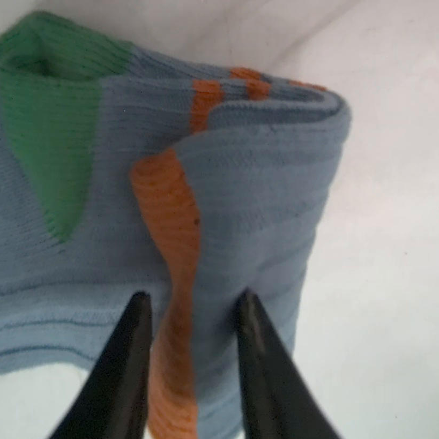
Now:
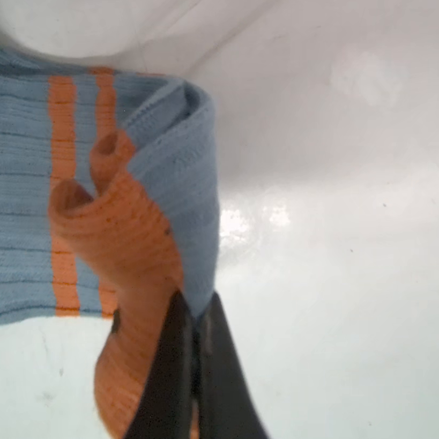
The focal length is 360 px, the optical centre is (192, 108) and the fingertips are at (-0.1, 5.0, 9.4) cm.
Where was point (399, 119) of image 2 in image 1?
out of view
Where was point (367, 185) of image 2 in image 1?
[429, 187]
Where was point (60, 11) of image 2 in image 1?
out of view
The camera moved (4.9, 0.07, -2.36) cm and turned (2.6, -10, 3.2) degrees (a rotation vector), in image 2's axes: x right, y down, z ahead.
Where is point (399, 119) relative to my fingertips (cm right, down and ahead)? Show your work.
Match in image 1: out of view, so can't triangulate
Estimated depth ≈ 14.5 cm
Right of the camera = (x - centre x) · depth / focal length = (399 - 192) · 14.5 / 360 = 8.3 cm
Down from the camera = (y - centre y) · depth / focal length = (119 - 108) · 14.5 / 360 = 0.4 cm
From the fingertips = (right, down, depth) - fingertips = (8.3, 0.4, 14.5) - (-0.1, 5.0, 9.4) = (8.4, -4.6, 5.1) cm
Between the fingers? no
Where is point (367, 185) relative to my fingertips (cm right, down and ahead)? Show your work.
Match in image 1: (429, 187)
Lens distortion: small
Without the rotation = (429, 187) rotated by (-2.6, 10, -3.2) degrees = (541, 200)
Shift in x = 541 - 367 = 174 px
Pixels from centre = 541 - 192 = 349 px
Depth = (focal length · move right - pixels from centre · move ahead) / shift = (360 · 4.9 - 349 · (-2.36)) / 174 = (1764 - (-823.64)) / 174 = 2587.64 / 174 = 14.9 cm
Right of the camera ≈ 7.2 cm
Down from the camera ≈ 3.0 cm
From the fingertips = (right, down, depth) - fingertips = (7.2, 3.0, 14.9) - (-0.1, 5.0, 9.4) = (7.3, -2.0, 5.5) cm
Between the fingers? no
